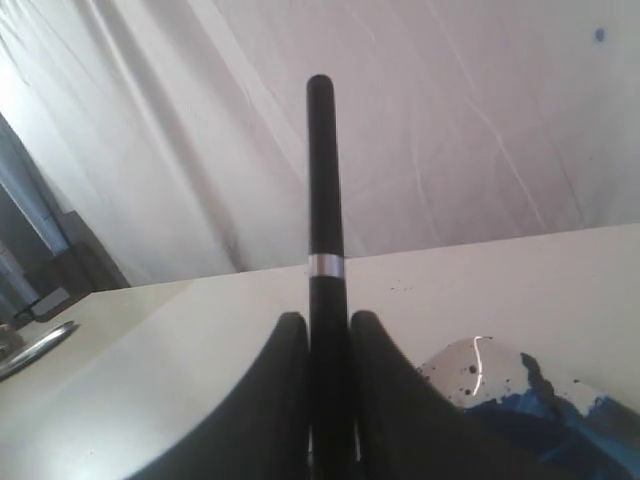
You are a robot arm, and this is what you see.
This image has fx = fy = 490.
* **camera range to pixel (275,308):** 686 mm
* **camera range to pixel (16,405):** 974 mm
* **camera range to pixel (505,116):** 548 mm
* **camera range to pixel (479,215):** 642 mm
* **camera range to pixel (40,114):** 1683 mm
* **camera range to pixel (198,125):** 1013 mm
